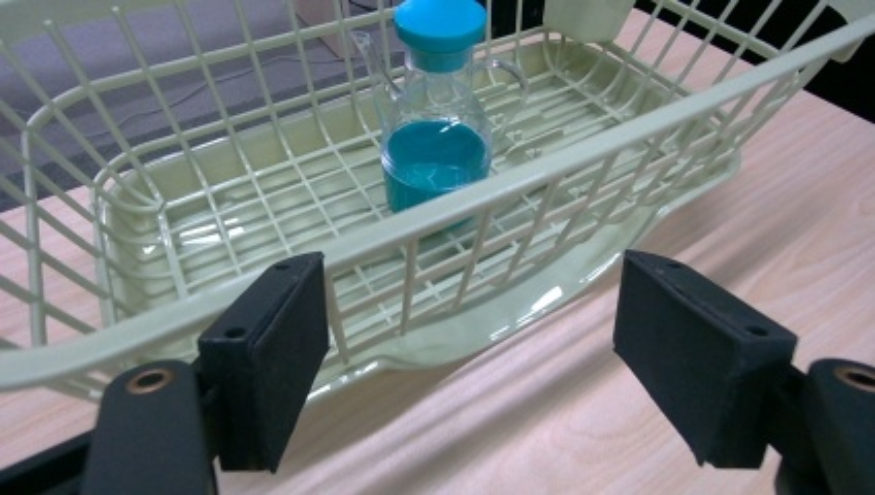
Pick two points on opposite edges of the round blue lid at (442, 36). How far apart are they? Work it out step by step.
Real size ≈ 3.6 cm
Edge pixels: (399, 36), (481, 36)
Size in the image = 481 − 399 = 82 px
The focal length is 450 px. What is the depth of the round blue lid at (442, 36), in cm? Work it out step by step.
Distance from the camera = focal length × real size ÷ size in the image = 450 × 3.6 ÷ 82 = 19.8 cm
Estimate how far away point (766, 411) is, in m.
0.068
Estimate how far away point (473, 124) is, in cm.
23.1
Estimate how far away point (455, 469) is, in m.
0.226
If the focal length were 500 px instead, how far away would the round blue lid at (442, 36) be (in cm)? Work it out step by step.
Distance from the camera = focal length × real size ÷ size in the image = 500 × 3.6 ÷ 82 = 22.0 cm
